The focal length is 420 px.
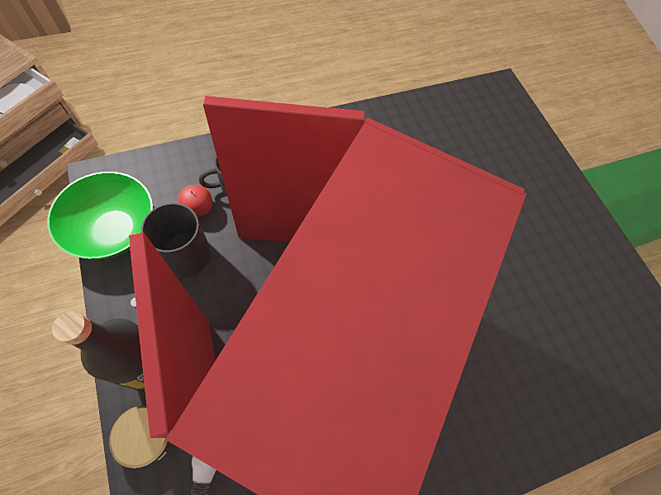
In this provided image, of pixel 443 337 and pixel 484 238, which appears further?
pixel 484 238

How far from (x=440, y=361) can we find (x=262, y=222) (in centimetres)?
44.3

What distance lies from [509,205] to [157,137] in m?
1.85

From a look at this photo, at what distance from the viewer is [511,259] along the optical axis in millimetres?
829

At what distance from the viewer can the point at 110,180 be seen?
779 mm

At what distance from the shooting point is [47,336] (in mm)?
1542

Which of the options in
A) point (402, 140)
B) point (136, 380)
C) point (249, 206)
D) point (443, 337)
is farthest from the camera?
point (249, 206)

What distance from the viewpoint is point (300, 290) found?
0.40 meters

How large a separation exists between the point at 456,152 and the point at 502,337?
41.3 centimetres

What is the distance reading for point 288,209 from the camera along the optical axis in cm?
68.7

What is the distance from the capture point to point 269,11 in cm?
235.7

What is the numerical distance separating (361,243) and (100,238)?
1.885 feet

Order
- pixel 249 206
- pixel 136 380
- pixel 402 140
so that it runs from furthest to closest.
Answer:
pixel 249 206 → pixel 136 380 → pixel 402 140

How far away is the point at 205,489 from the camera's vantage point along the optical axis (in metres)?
0.60

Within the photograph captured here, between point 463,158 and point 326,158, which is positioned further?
point 463,158

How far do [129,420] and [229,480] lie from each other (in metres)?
0.17

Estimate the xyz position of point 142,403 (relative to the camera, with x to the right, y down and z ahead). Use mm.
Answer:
(-299, 249, 667)

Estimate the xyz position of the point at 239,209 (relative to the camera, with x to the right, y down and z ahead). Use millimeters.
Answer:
(-151, -64, 694)

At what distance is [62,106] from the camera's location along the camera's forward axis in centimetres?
168.9

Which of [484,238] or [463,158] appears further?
[463,158]

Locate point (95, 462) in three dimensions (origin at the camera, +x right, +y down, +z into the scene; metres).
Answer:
(-0.781, 0.715, 1.391)

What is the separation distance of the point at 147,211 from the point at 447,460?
0.68 m

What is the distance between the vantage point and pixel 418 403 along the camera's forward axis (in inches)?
14.24
